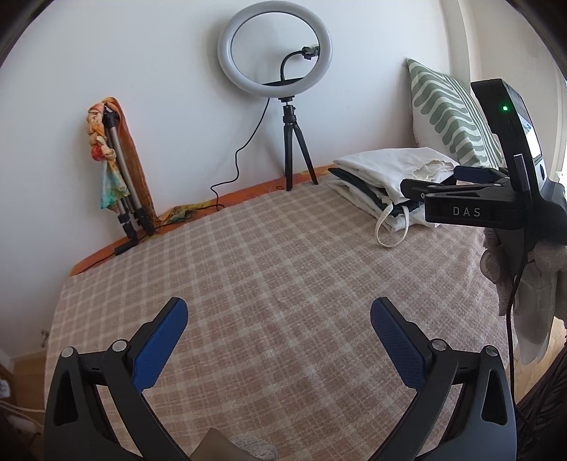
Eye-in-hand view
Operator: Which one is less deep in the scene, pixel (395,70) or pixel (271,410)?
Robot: Pixel (271,410) is nearer the lens.
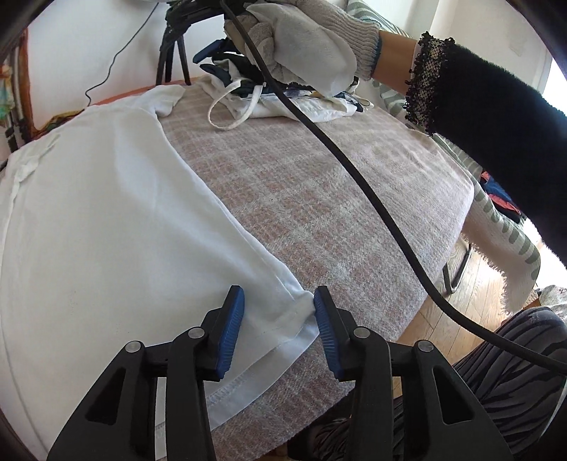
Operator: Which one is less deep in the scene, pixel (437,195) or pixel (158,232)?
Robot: Pixel (158,232) is nearer the lens.
